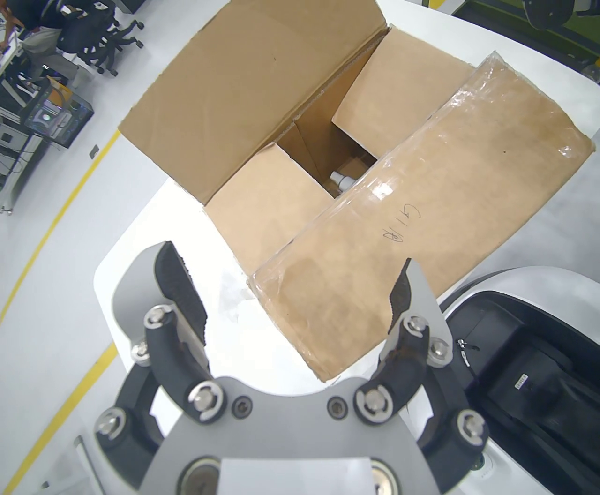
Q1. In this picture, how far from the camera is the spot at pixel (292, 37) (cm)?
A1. 23 centimetres

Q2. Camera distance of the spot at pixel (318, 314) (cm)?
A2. 20 centimetres

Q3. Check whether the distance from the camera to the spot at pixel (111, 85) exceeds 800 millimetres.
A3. Yes

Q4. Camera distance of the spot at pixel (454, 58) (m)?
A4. 0.21 metres

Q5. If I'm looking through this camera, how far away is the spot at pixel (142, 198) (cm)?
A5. 147 centimetres

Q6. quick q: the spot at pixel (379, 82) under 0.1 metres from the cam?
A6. No

